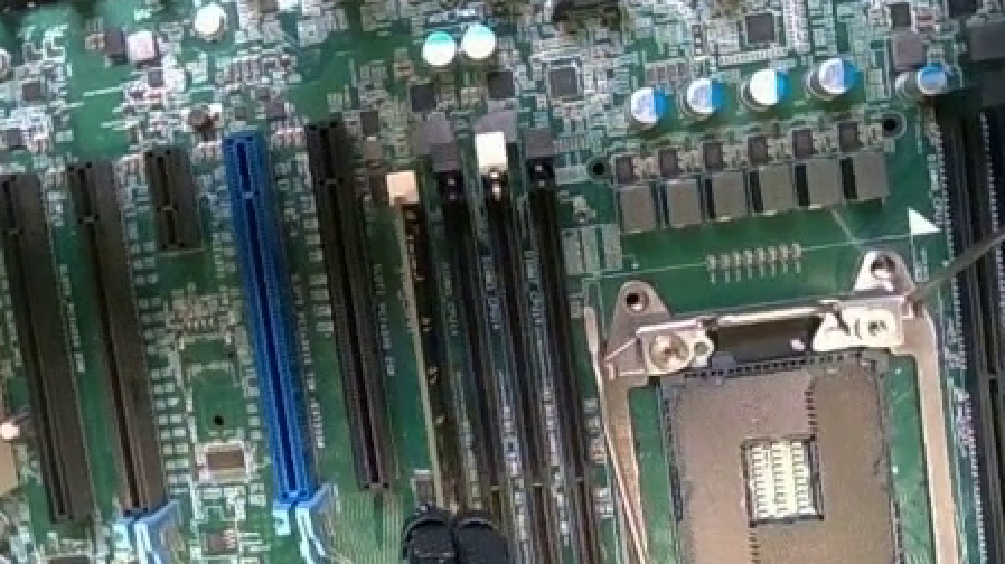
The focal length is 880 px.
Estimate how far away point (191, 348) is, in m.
0.23
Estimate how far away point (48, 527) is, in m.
0.24
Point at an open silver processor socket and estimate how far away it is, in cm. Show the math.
Pixel: (773, 473)
Edges: (624, 500), (950, 461)
Apparent size = sqrt((950 - 624)^2 + (500 - 461)^2) = 328 px
Real size: about 7.6 cm
Depth = focal length * real size / apparent size = 880 * 7.6 / 328 = 20.4 cm
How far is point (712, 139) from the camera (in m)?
0.21
